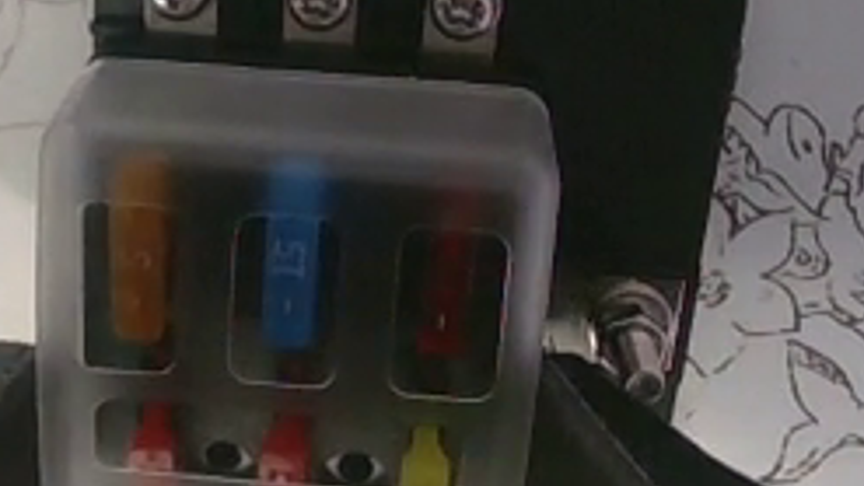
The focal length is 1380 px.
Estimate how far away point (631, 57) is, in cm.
14.9
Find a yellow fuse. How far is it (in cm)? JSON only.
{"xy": [425, 470], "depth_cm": 13.9}
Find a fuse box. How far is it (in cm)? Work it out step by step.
Position in the image: (295, 260)
Edges: (40, 338), (535, 375)
Apparent span = sqrt((535 - 40)**2 + (375 - 338)**2) = 496 px
Actual span ~ 4.9 cm
Depth = focal length * actual span / apparent span = 1380 * 4.9 / 496 = 13.6 cm
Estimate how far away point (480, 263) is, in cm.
13.2
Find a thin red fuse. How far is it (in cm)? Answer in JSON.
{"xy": [285, 452], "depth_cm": 13.9}
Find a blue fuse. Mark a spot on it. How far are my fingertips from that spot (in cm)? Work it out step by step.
Where the fingertips would meet: at (248, 380), depth ~ 14.9 cm
Blue fuse: at (295, 187), depth ~ 13.0 cm
Forward = object depth - fingertip depth = 13.0 - 14.9 = -1.9 cm
Right of the fingertips ~ 0.5 cm
Down from the fingertips ~ -2.1 cm
Distance = sqrt(forward**2 + right**2 + down**2) = sqrt((-1.9)**2 + 0.5**2 + (-2.1)**2) = 2.9 cm
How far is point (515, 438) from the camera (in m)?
0.138
